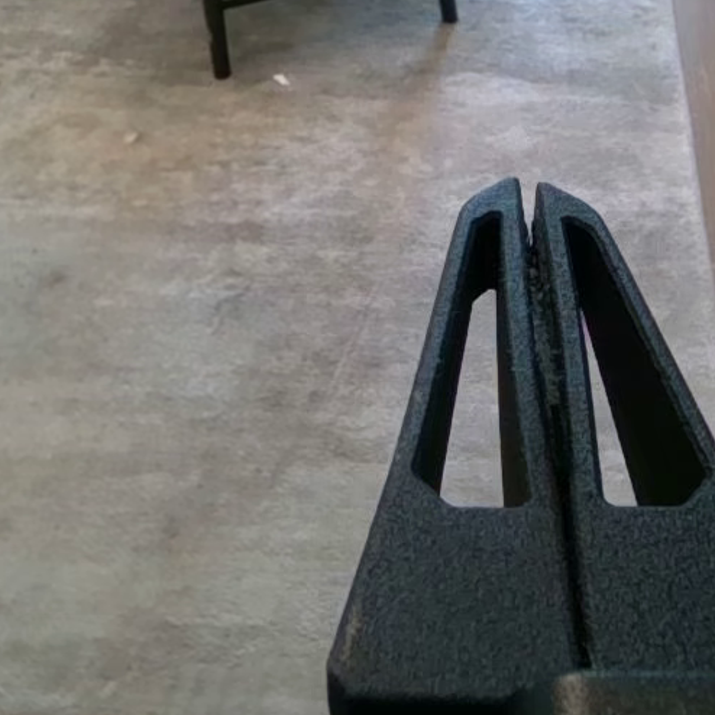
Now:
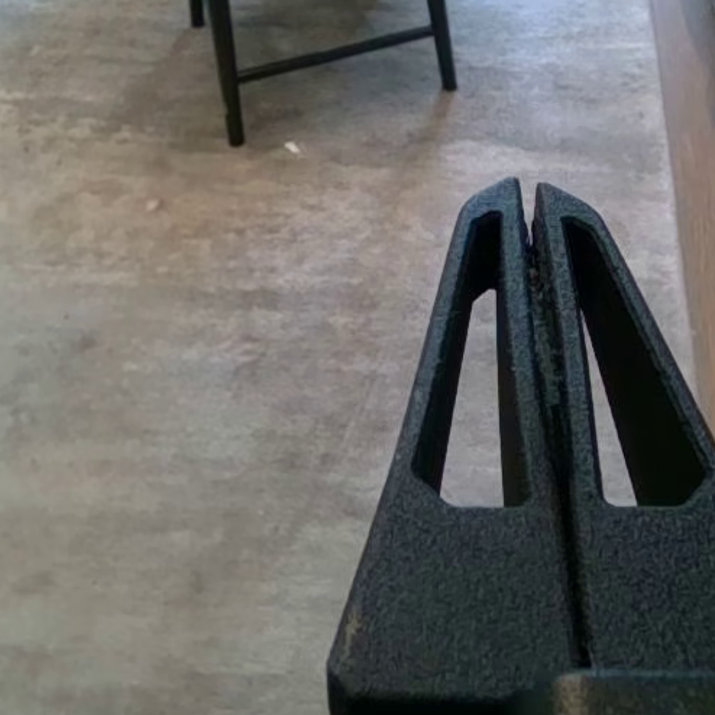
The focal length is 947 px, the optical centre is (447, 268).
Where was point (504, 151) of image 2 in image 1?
[508, 82]
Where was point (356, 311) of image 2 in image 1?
[348, 245]
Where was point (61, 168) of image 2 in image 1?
[34, 101]
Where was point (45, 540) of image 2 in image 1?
[5, 483]
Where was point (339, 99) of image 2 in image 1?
[332, 32]
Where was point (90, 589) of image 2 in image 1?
[53, 535]
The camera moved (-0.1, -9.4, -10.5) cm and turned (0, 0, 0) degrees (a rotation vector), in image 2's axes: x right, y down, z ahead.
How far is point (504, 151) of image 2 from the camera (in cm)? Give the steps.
In image 1: (508, 82)
Lens distortion: small
With the camera's turn undone = (508, 82) rotated by (0, 0, 0) degrees = (508, 82)
Parallax in y = 82 − 151 = -69 px
Pixels from centre = 82 − 268 = -186 px
Depth = (focal length × move down − pixels from centre × move ahead) ÷ parallax = (947 × (-9.4) − (-186) × (-10.5)) ÷ (-69) = (-8901.8 − 1953) ÷ (-69) = -10854.8 ÷ (-69) = 157.3 cm
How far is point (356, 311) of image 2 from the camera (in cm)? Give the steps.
In image 1: (348, 245)
Lens distortion: small
With the camera's turn undone = (348, 245) rotated by (0, 0, 0) degrees = (348, 245)
Parallax in y = 245 − 311 = -66 px
Pixels from centre = 245 − 268 = -23 px
Depth = (focal length × move down − pixels from centre × move ahead) ÷ parallax = (947 × (-9.4) − (-23) × (-10.5)) ÷ (-66) = (-8901.8 − 241.5) ÷ (-66) = -9143.3 ÷ (-66) = 138.5 cm
